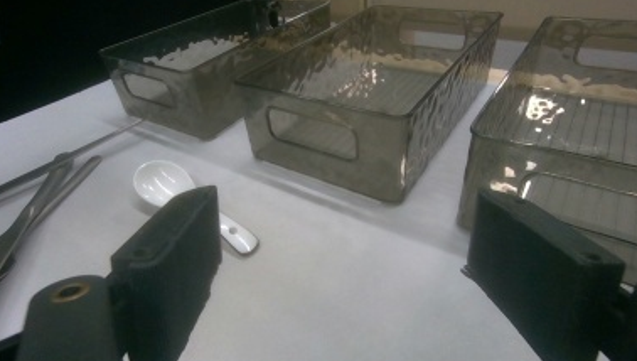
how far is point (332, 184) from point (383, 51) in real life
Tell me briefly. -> Estimated: 263 mm.
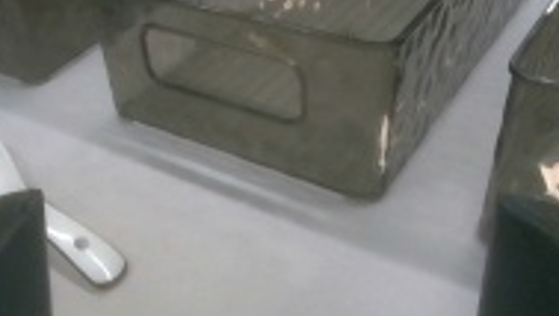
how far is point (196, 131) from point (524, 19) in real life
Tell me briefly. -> Estimated: 224 mm.
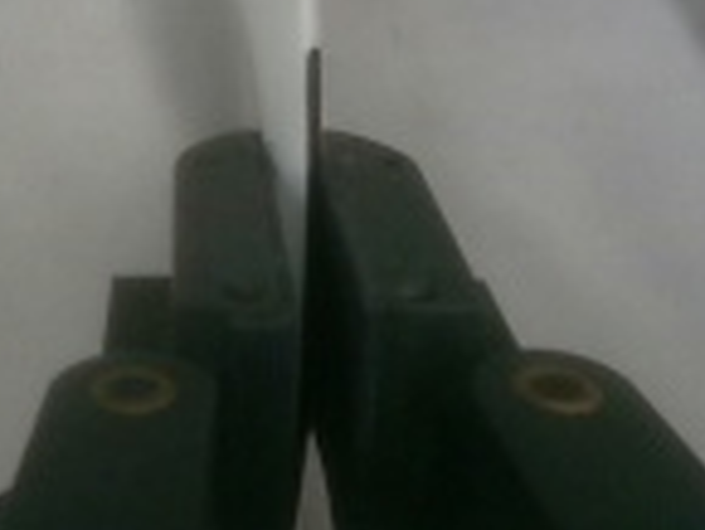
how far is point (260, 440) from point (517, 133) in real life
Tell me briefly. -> Estimated: 66 mm.
